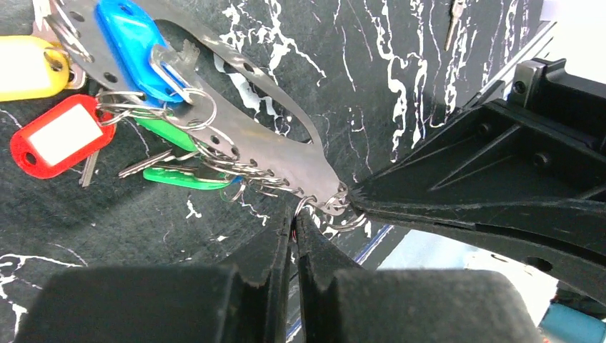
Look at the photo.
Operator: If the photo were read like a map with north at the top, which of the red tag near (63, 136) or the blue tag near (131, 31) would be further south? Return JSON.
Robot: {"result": "the red tag"}
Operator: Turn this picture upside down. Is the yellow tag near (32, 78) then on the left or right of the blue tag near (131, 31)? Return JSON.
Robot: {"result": "right"}
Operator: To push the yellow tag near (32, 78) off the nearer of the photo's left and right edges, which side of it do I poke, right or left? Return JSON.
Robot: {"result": "right"}
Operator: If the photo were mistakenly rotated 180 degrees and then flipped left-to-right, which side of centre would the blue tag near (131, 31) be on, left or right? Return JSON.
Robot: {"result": "left"}
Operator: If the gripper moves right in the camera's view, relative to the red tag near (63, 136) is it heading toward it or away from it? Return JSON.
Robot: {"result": "away from it"}
